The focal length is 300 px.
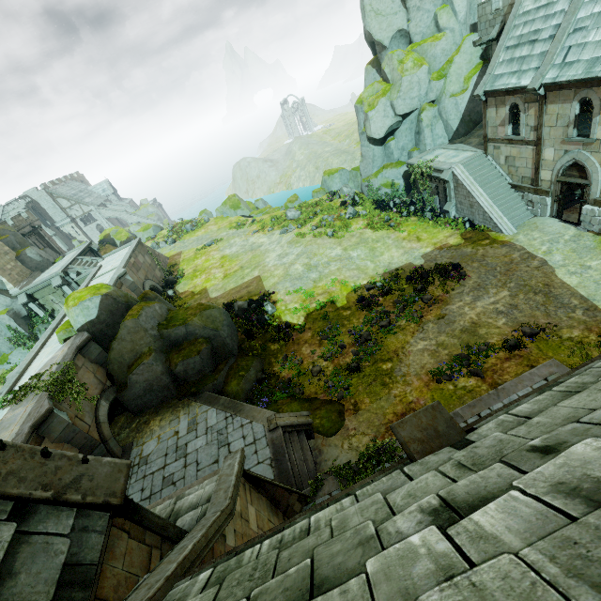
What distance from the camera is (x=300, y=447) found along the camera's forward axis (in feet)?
43.1

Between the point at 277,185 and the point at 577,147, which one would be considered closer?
the point at 577,147

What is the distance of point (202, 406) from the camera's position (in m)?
16.3

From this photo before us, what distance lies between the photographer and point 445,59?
23688 mm

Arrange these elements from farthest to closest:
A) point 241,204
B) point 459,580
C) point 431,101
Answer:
1. point 241,204
2. point 431,101
3. point 459,580

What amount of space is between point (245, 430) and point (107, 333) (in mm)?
10450

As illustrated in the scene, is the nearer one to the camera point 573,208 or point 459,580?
point 459,580

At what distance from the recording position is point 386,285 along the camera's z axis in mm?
19891

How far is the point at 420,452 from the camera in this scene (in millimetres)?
4121

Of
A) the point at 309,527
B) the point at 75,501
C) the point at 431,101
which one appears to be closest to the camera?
the point at 309,527

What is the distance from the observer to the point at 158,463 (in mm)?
14508

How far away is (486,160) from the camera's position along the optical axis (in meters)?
21.0

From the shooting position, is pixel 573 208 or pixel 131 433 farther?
pixel 573 208

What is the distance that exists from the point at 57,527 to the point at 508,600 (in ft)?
18.3

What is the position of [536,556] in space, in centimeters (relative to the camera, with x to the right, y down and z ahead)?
(140, 152, 178)

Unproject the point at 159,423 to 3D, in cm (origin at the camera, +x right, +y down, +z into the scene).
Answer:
(-781, 677, 1661)

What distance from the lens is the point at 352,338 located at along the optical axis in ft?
57.1

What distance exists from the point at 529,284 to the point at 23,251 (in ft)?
139

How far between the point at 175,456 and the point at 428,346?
13523 millimetres

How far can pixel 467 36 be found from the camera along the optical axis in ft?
74.7

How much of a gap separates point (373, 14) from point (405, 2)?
2.77 m

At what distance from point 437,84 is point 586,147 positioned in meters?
13.1

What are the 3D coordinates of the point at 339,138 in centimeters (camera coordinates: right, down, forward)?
(905, -3760, 6975)
